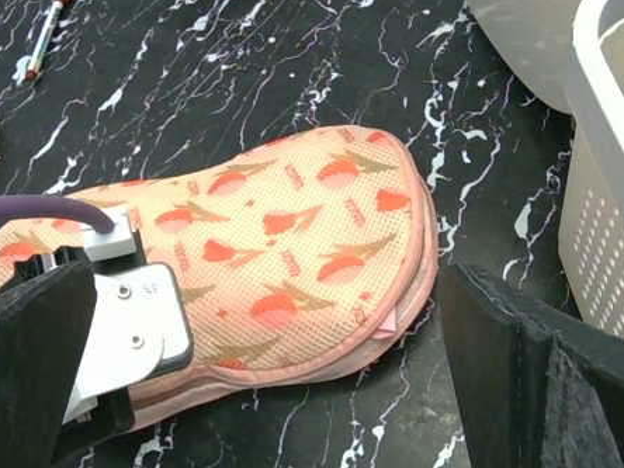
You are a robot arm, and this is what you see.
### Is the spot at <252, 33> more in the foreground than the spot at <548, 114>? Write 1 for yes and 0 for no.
0

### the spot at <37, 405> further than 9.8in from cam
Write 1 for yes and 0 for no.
0

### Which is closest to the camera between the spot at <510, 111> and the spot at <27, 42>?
the spot at <510, 111>

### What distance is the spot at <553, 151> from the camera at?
16.8in

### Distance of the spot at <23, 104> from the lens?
22.4in

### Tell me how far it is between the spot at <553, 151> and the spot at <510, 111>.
1.8in

